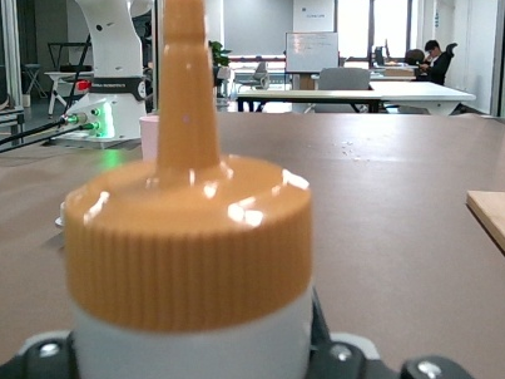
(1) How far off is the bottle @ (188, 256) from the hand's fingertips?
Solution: Roughly 8.5 centimeters.
